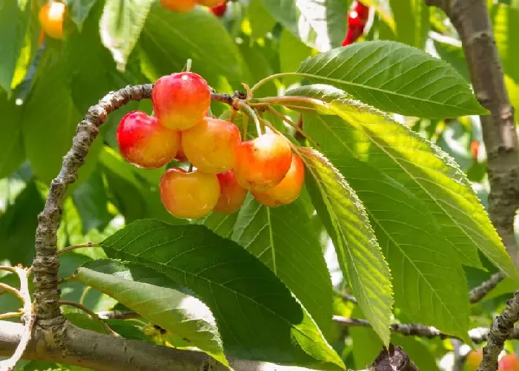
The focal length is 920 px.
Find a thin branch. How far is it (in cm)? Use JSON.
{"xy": [55, 204], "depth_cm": 30.3}
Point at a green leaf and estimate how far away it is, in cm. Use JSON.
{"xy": [413, 172], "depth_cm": 34.8}
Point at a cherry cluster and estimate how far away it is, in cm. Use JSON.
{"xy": [206, 153], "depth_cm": 32.9}
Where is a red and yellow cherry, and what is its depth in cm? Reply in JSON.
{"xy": [146, 141], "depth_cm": 33.5}
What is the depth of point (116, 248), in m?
0.36
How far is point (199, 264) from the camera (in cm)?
35.7
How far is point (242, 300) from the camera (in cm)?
35.6
